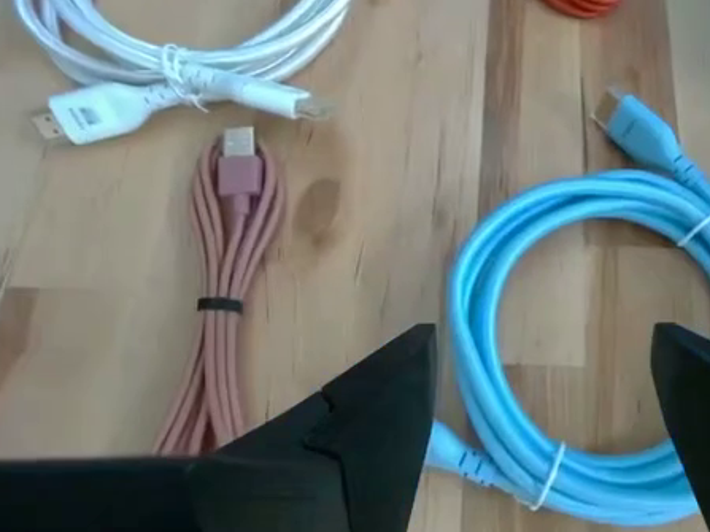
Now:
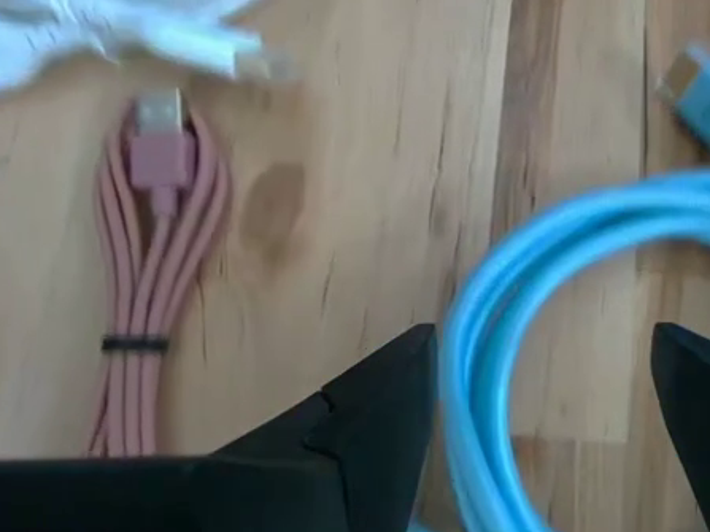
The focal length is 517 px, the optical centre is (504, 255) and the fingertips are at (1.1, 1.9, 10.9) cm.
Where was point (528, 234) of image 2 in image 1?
[504, 212]
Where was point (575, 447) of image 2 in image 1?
[546, 370]
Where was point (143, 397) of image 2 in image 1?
[228, 345]
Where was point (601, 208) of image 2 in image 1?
[554, 193]
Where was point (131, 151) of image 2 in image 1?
[218, 170]
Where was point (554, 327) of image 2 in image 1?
[526, 285]
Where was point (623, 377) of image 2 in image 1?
[579, 318]
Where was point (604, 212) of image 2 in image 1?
[556, 196]
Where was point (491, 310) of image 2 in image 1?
[479, 271]
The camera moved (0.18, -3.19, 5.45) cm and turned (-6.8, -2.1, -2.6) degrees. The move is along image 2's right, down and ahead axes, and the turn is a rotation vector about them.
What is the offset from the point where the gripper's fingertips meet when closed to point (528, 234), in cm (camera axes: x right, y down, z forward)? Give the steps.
In image 1: (504, 212)
Lens distortion: small
With the camera's turn undone = (504, 212) rotated by (6.8, 2.1, 2.6) degrees = (527, 150)
Parallax in y = 150 − 234 = -84 px
Pixels from centre = 150 − 255 = -105 px
Depth = (focal length × move down − pixels from centre × move ahead) / parallax = (517 × (-3.19) − (-105) × 5.45) / (-84) = (-1649.23 − (-572.25)) / (-84) = -1076.98 / (-84) = 12.8 cm
Right of the camera = (x − centre x) × depth / focal length = (528 − 504) × 12.8 / 517 = 0.6 cm
Down from the camera = (y − centre y) × depth / focal length = (234 − 255) × 12.8 / 517 = -0.5 cm
From the fingertips = (right, down, depth) − fingertips = (0.6, -0.5, 12.8) − (1.1, 1.9, 10.9) = (-0.5, -2.4, 1.9) cm
Is that point where the fingertips would close? no
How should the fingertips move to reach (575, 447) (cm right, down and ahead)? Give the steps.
In image 1: (546, 370)
Lens distortion: small
With the camera's turn undone = (546, 370) rotated by (6.8, 2.1, 2.6) degrees = (560, 309)
Parallax in y = 309 − 447 = -138 px
Pixels from centre = 309 − 255 = 54 px
Depth = (focal length × move down − pixels from centre × move ahead) / parallax = (517 × (-3.19) − 54 × 5.45) / (-138) = (-1649.23 − 294.3) / (-138) = -1943.53 / (-138) = 14.1 cm
Right of the camera = (x − centre x) × depth / focal length = (575 − 504) × 14.1 / 517 = 1.9 cm
Down from the camera = (y − centre y) × depth / focal length = (447 − 255) × 14.1 / 517 = 5.2 cm
From the fingertips = (right, down, depth) − fingertips = (1.9, 5.2, 14.1) − (1.1, 1.9, 10.9) = (0.8, 3.3, 3.2) cm
Is that point where the fingertips would close? no
